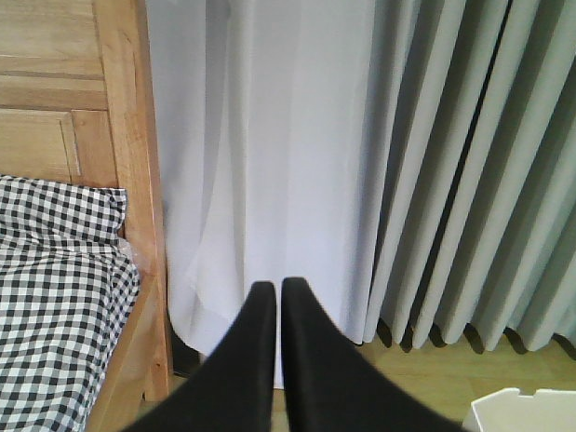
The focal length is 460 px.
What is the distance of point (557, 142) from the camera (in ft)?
3.48

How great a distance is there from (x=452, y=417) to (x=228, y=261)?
706 millimetres

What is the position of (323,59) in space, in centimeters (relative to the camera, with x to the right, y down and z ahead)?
(6.6, -29.1, 84.5)

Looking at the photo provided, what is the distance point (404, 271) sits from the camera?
1.25 metres

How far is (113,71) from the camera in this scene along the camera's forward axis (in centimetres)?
73.2

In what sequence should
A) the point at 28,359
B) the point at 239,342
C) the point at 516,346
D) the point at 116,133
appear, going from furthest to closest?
1. the point at 516,346
2. the point at 116,133
3. the point at 28,359
4. the point at 239,342

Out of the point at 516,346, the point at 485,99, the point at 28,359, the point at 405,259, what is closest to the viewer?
the point at 28,359

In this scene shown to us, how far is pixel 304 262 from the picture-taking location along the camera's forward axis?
1026 millimetres

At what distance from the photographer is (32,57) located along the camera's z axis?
72.3 centimetres

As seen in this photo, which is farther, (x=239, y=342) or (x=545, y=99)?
(x=545, y=99)

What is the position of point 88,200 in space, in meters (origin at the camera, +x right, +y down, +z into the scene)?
(-0.358, -0.028, 0.823)

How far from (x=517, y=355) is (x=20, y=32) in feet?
4.80

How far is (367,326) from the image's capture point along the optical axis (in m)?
1.31

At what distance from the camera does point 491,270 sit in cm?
130.0

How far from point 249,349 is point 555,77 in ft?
3.56

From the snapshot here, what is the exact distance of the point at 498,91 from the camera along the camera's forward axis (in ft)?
3.13

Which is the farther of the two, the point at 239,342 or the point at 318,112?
the point at 318,112

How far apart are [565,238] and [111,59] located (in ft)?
3.78

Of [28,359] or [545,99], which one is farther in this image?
[545,99]

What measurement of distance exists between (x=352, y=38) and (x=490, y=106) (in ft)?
1.15

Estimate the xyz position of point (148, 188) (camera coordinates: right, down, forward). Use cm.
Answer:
(-25.7, -5.0, 84.2)

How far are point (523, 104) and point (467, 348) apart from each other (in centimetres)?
74.5

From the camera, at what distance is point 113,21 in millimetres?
693
